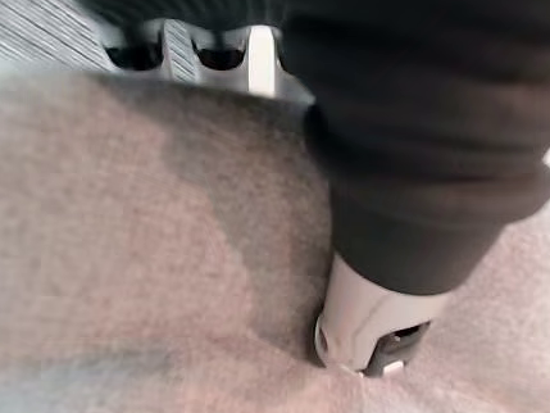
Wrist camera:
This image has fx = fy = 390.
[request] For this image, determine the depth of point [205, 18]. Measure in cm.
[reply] 8.2 cm
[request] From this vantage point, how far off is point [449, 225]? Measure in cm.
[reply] 6.3 cm
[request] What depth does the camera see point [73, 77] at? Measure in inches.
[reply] 3.8 in
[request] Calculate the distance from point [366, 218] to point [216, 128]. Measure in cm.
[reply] 4.7 cm
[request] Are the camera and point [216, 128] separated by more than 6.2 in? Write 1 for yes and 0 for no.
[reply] 0
